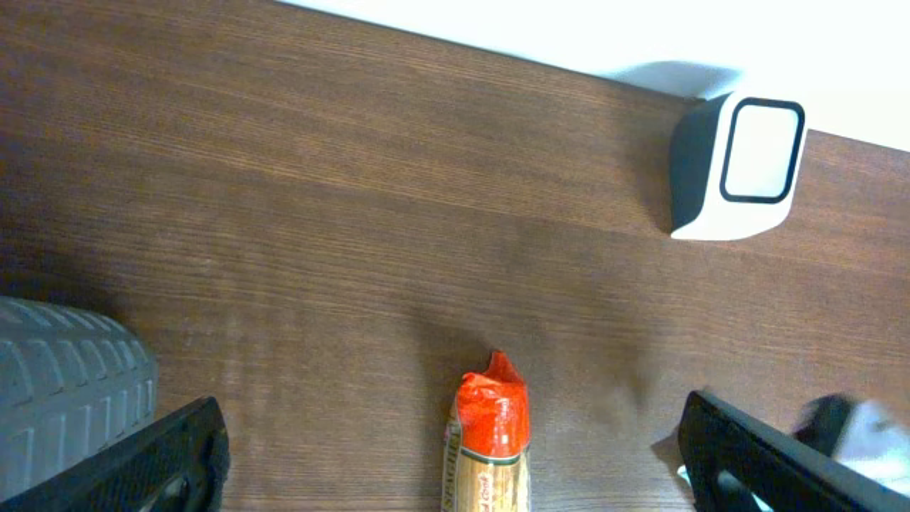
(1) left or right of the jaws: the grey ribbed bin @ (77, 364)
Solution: left
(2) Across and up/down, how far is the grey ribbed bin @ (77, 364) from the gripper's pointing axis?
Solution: left by 19.2 centimetres and down by 7.9 centimetres
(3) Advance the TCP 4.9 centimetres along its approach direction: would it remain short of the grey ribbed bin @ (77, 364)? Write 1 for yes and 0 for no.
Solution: 1
